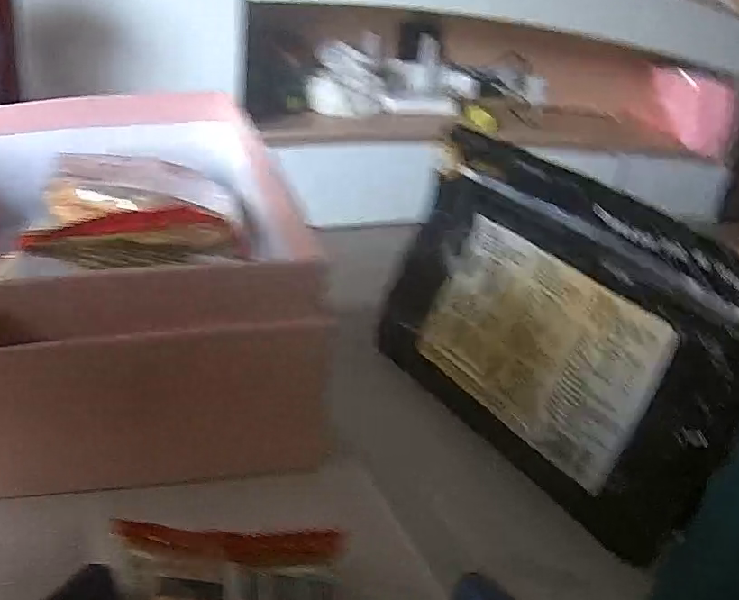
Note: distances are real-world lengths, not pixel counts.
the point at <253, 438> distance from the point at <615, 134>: 2.07 m
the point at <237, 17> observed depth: 1.31 m
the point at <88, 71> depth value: 1.24 m
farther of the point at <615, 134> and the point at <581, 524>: the point at <615, 134>
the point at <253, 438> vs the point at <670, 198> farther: the point at <670, 198>
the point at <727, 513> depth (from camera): 0.25 m
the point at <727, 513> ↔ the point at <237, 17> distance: 1.32 m
